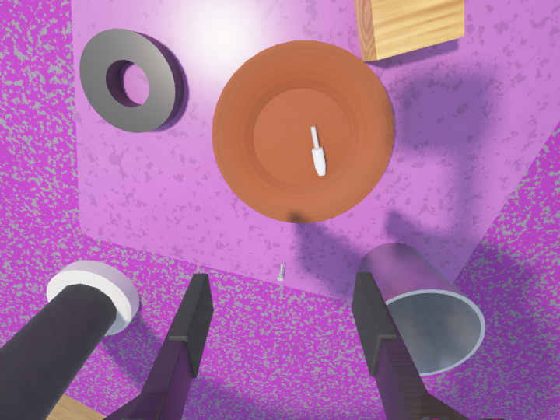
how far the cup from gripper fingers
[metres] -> 0.20 m
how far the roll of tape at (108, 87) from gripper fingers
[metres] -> 0.20 m
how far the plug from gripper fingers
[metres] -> 0.13 m
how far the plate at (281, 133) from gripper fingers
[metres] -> 0.15 m
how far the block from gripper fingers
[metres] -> 0.16 m
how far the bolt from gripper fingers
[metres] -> 0.17 m
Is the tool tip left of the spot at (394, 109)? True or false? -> True
